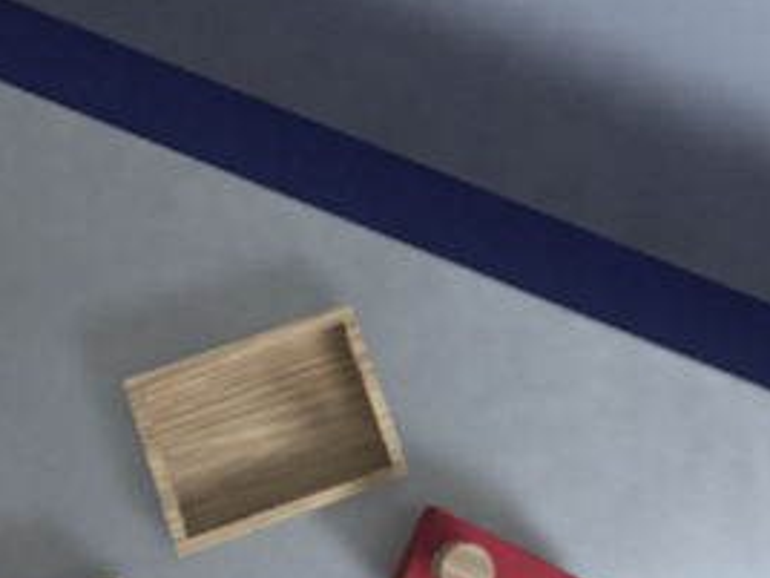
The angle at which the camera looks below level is 81 degrees.
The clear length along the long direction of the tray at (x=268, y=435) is 73 mm.
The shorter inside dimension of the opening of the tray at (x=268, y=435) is 53 mm.
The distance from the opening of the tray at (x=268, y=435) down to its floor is 15 mm.
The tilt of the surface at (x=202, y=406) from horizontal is 0 degrees.
